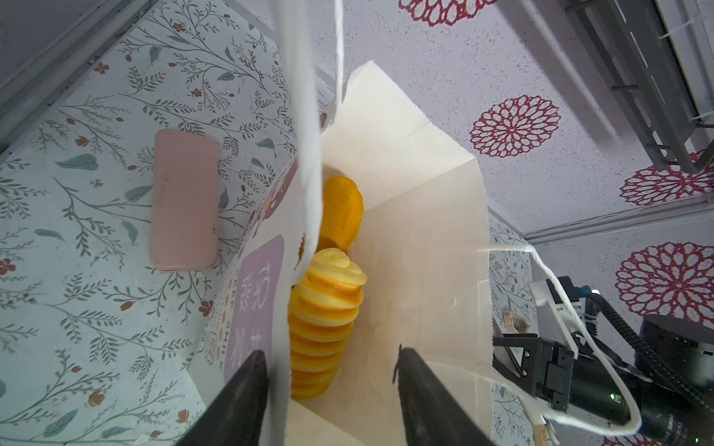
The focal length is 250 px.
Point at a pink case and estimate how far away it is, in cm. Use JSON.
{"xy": [184, 202], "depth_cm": 30.0}
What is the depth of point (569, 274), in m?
0.78
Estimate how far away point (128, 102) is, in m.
0.33
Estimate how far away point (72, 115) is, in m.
0.29
